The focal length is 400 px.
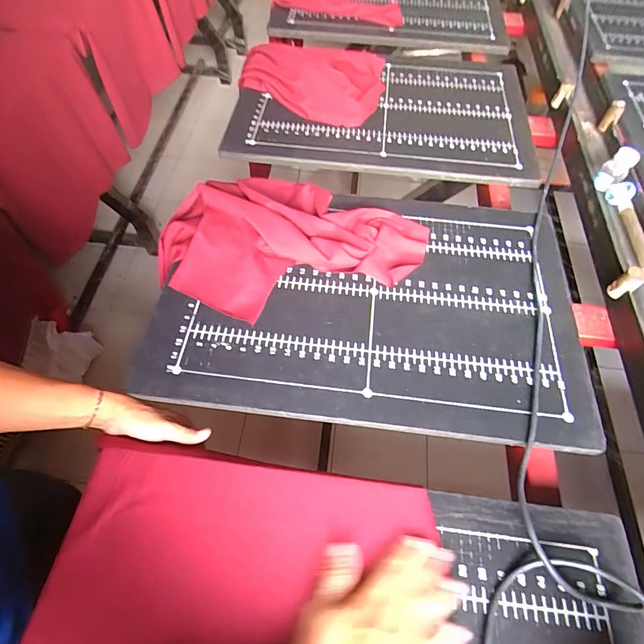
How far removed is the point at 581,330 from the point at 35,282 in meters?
1.171

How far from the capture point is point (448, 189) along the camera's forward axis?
103.4cm

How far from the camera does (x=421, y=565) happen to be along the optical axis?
0.406m

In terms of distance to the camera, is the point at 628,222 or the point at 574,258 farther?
the point at 574,258

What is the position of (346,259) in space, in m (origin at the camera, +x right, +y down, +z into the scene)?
(0.037, -0.094, 0.597)

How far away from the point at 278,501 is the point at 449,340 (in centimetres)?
30.4

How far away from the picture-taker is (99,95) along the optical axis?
1.158 metres

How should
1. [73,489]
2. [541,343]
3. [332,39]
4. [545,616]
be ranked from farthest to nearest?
[332,39], [73,489], [541,343], [545,616]

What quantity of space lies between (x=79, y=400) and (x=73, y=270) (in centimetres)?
148.1

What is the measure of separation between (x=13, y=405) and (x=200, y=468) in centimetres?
20.3

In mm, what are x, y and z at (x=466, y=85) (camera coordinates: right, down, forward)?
(329, -538, 904)

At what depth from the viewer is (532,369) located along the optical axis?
0.531m

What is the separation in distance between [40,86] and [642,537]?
2230 mm

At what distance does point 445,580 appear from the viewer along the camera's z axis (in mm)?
401

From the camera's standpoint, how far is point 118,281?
182.2 centimetres

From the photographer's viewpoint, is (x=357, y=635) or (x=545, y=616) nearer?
(x=357, y=635)

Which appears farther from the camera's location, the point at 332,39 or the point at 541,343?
the point at 332,39

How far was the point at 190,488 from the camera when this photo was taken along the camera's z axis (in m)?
0.452

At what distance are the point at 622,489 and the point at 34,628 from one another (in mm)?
1477

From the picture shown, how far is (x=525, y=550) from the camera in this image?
429 mm

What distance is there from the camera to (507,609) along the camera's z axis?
39.8cm

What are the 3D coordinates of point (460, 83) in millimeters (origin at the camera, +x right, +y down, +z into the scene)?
(313, -539, 898)

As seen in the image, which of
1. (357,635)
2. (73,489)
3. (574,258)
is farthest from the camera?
(574,258)
